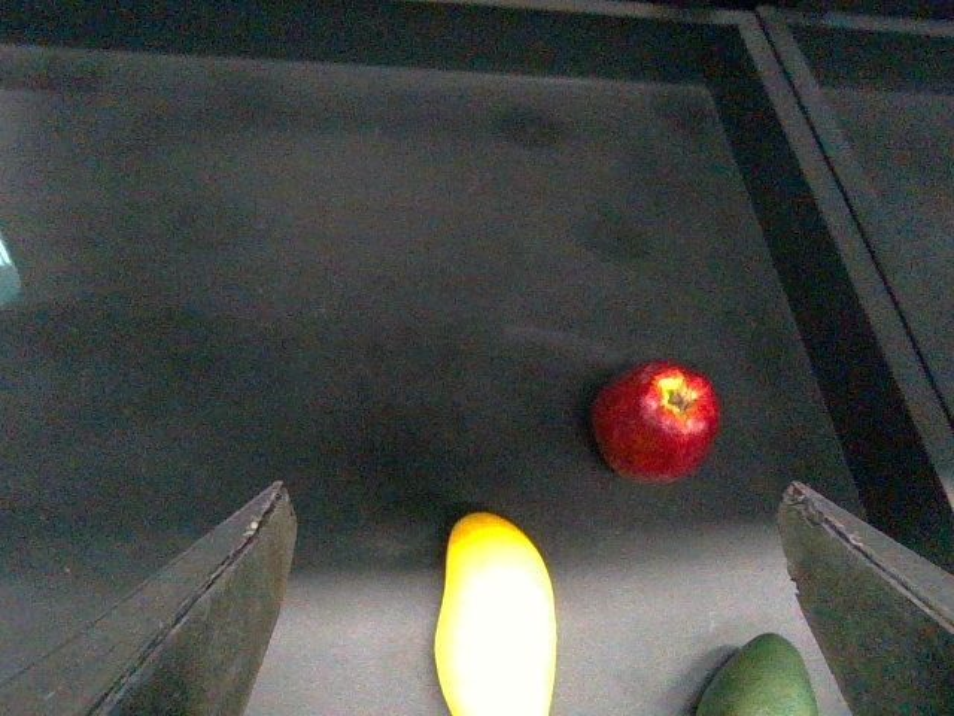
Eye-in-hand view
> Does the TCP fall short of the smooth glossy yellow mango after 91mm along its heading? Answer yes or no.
Yes
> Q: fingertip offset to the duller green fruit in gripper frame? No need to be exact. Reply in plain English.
Looks like 138mm to the right, 222mm down and 106mm forward.
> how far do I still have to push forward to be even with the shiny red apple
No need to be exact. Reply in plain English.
Approximately 196mm.
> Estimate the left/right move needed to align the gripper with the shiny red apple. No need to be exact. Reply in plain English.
91mm to the right, more or less.
